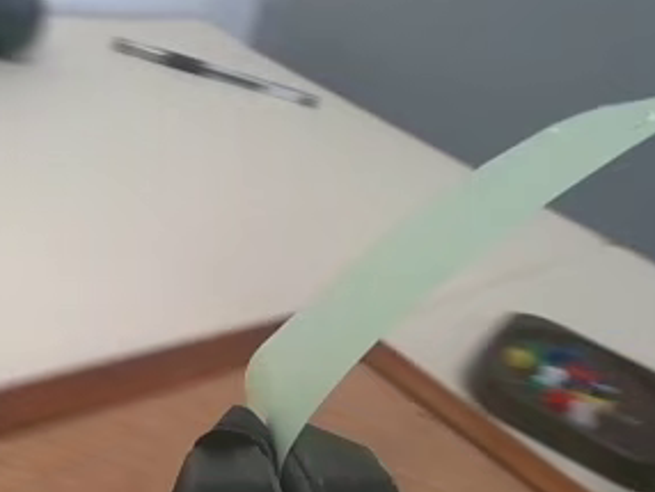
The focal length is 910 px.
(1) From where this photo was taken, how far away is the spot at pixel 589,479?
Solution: Approximately 33.6 centimetres.
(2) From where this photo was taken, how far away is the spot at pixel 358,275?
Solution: Approximately 10.5 centimetres.
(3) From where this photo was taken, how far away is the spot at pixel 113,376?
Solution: Approximately 27.1 centimetres.
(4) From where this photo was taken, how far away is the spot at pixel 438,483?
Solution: Approximately 28.2 centimetres.
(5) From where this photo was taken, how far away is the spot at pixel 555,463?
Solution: Approximately 34.2 centimetres.
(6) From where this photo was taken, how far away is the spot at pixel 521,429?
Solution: Approximately 35.6 centimetres.
